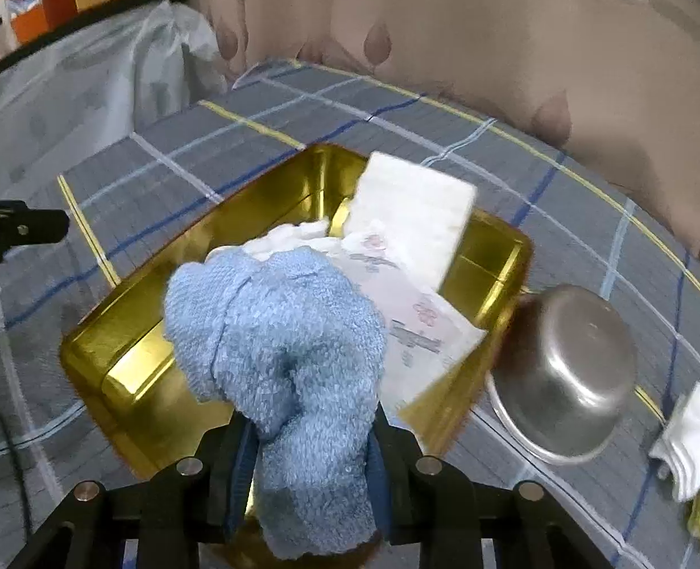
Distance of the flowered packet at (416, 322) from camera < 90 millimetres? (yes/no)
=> no
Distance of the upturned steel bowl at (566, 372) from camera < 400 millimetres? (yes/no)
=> yes
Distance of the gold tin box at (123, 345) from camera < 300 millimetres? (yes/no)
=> yes
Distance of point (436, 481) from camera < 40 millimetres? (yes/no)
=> no
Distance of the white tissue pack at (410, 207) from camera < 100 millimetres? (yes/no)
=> no
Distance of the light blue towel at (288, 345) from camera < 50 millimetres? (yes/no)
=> no
